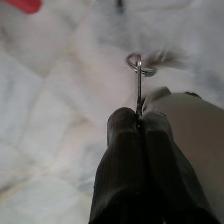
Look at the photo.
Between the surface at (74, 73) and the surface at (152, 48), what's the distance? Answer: 261 millimetres
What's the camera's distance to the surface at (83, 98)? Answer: 644 millimetres
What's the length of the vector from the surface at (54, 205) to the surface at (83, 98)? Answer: 508 millimetres
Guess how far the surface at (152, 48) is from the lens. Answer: 576 millimetres
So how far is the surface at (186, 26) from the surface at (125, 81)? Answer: 243 millimetres
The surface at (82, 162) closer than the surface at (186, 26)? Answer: No
